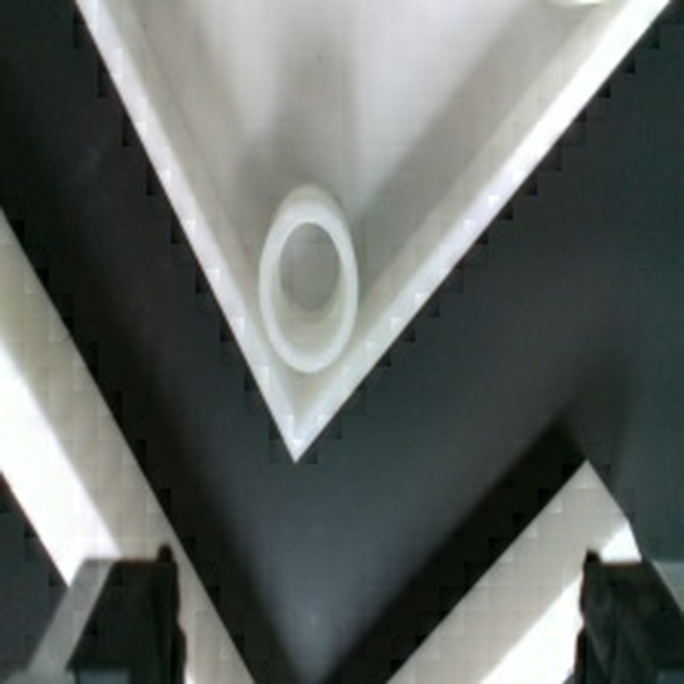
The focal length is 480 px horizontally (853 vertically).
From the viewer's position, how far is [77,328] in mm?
184

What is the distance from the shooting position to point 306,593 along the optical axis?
8.03 inches

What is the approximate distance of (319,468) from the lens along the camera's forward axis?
0.196 m

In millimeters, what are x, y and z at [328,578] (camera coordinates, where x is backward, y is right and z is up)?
(-203, -8, -57)

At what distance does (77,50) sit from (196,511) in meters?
0.106

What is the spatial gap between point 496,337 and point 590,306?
38 mm

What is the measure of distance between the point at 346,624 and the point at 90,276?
0.423 ft

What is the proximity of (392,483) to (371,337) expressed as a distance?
5.1cm

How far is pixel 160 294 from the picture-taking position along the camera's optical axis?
0.600ft

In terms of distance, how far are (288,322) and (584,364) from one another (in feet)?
0.394

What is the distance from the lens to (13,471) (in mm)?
163

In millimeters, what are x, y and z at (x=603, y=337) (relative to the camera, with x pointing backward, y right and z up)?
(-195, 103, 0)

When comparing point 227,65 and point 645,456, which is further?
point 645,456

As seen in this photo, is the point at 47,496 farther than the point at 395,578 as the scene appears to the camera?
No

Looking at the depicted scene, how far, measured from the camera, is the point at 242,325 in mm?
159

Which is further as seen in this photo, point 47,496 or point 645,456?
point 645,456

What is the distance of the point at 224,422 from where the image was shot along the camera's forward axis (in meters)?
0.192

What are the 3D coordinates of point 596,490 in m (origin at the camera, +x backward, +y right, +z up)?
(-0.196, 0.101, -0.035)

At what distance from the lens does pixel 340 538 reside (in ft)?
0.658

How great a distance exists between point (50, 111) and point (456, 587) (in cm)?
18.9

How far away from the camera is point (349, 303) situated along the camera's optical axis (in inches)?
6.41
